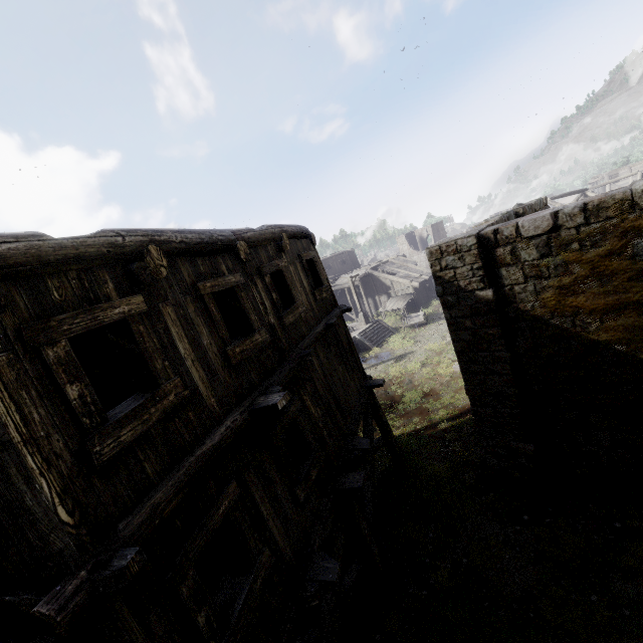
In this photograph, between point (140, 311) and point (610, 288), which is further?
point (610, 288)

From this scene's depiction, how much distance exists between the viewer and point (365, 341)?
90.1 ft

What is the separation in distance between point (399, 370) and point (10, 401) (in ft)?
66.6

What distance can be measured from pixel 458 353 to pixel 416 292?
2788 centimetres

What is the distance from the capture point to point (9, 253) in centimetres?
288

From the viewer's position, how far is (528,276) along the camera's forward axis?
7352 mm

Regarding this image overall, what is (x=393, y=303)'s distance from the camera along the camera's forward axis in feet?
117

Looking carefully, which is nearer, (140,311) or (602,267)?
(140,311)

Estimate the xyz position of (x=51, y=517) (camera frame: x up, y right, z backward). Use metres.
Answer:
(-1.58, -2.17, -2.59)

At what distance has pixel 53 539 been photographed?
2.57 m

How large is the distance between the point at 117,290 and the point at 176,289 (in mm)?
919

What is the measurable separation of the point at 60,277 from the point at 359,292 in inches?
1504

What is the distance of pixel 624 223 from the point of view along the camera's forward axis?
5.99m

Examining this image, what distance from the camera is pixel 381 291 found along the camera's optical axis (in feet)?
127

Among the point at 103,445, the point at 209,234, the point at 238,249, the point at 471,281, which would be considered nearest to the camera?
the point at 103,445

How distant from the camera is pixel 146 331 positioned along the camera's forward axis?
394cm

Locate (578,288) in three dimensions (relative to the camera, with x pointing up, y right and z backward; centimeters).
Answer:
(69, 543, -680)

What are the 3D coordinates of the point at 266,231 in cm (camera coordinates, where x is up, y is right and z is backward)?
(214, -130, -764)

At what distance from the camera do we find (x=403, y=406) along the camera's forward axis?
17828 mm

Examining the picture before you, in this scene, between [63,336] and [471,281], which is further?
[471,281]

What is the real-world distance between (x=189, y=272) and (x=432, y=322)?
27.1 m

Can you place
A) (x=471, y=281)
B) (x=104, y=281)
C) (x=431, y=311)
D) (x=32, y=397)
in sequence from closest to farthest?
(x=32, y=397), (x=104, y=281), (x=471, y=281), (x=431, y=311)

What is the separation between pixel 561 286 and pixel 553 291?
182 mm
